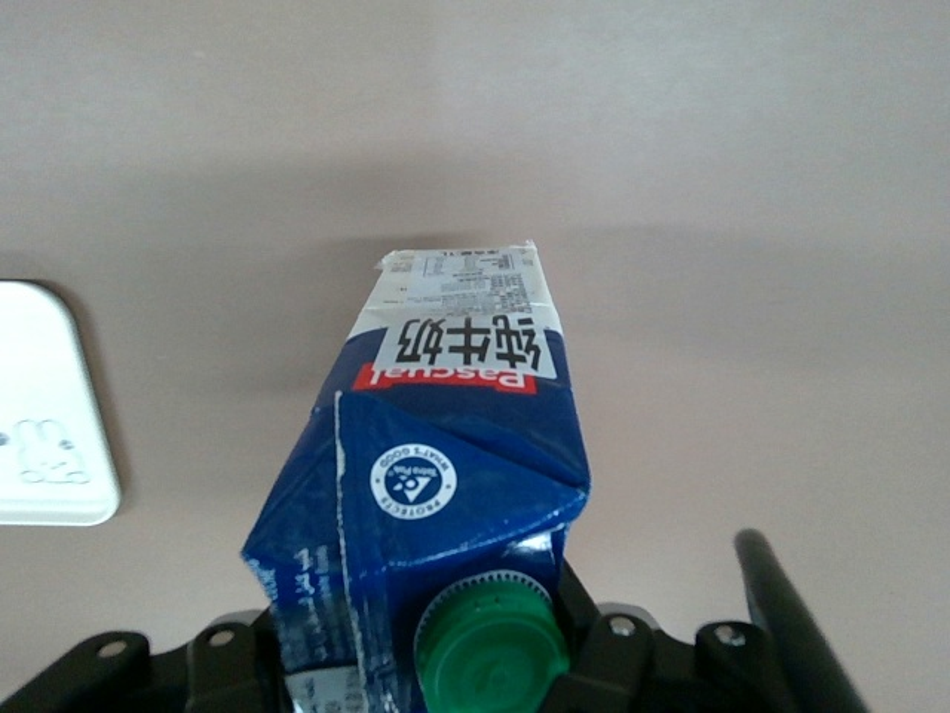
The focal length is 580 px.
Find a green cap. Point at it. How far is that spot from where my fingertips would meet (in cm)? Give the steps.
Where the fingertips would meet: at (440, 568), depth ≈ 16.4 cm
Green cap: at (490, 645), depth ≈ 10.8 cm
Forward = object depth - fingertip depth = 10.8 - 16.4 = -5.6 cm
Right of the fingertips ≈ 1.3 cm
Down from the fingertips ≈ -0.6 cm
Total distance = sqrt(forward^2 + right^2 + down^2) = sqrt((-5.6)^2 + 1.3^2 + (-0.6)^2) = 5.8 cm
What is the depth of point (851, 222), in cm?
39.4
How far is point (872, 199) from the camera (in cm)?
38.8
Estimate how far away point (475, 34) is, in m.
0.360
